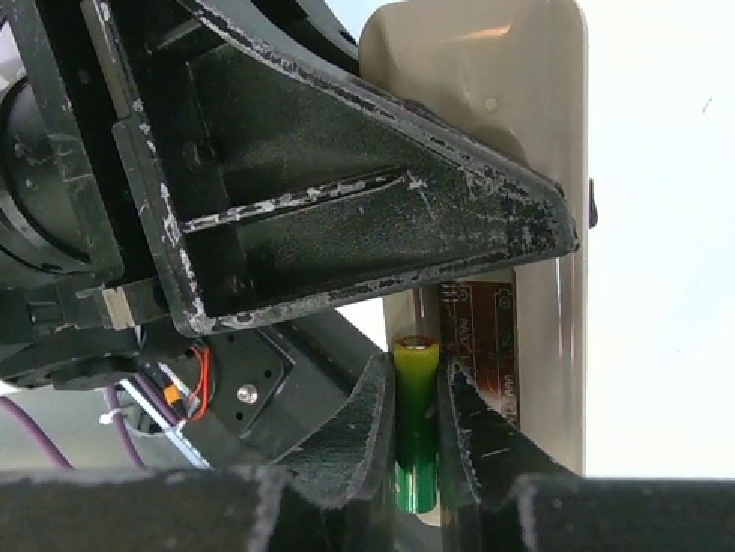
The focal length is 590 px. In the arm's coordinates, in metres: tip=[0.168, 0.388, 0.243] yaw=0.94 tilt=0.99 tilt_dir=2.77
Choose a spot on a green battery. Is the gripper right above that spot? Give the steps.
Green battery: at (415, 354)
Spot straight below the gripper: (561, 346)
Error right in the image ~ 0.006 m, after correcting for the viewing angle (in raw pixels, the point is left of the landing spot)
Error up in the image ~ 0.005 m
Image right, in the arm's axes = (cos(yaw), sin(yaw)) = (cos(0.94), sin(0.94)) = (0.590, 0.808)
Image up, in the arm's axes = (-sin(yaw), cos(yaw)) = (-0.808, 0.590)
Move = error right * image right + error up * image up = 0.006 * (0.590, 0.808) + 0.005 * (-0.808, 0.590) = (-0.001, 0.008) m
Goal = tip + move = (0.168, 0.388) + (-0.001, 0.008) = (0.167, 0.396) m
Length of the move = sqrt((-0.001)**2 + 0.008**2) = 0.008 m
Lined up (within 0.02 m)? 0.008 < 0.02, so yes
